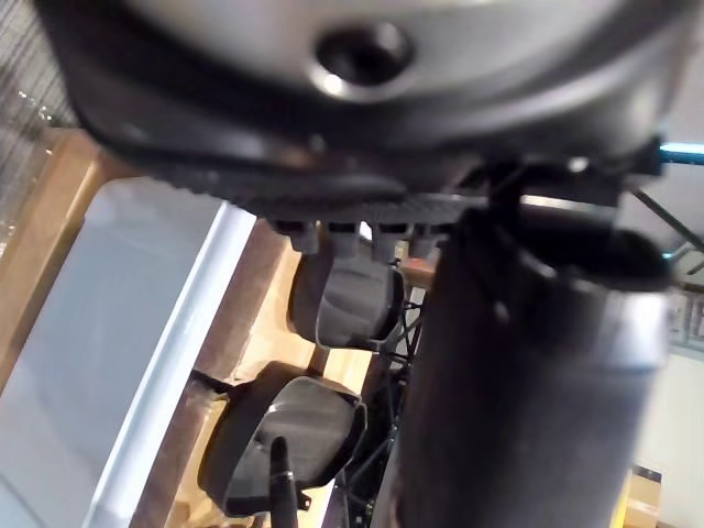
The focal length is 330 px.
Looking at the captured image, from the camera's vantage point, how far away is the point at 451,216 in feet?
0.22

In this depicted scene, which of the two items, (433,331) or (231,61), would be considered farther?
(433,331)

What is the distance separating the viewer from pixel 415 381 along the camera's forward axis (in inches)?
2.71

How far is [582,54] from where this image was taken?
3.8cm

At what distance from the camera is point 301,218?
80 mm

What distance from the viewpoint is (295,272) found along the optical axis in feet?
1.10

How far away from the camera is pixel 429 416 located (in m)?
0.06

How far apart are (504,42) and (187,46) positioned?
0.122 feet

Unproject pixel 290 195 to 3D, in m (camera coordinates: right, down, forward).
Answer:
(-0.014, -0.016, 0.061)

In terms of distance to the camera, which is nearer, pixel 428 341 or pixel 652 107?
pixel 652 107

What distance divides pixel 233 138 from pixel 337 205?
0.92 inches

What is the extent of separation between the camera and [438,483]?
0.200 ft

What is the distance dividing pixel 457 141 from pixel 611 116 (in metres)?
0.02

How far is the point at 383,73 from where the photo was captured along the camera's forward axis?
4.2 cm

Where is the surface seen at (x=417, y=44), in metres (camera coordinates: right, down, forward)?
(0.006, -0.028, 0.039)

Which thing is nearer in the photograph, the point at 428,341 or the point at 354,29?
the point at 354,29

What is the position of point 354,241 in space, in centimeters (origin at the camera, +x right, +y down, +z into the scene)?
(-0.4, -1.4, 11.2)

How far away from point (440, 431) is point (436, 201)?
0.04 m

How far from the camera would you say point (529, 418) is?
48 millimetres
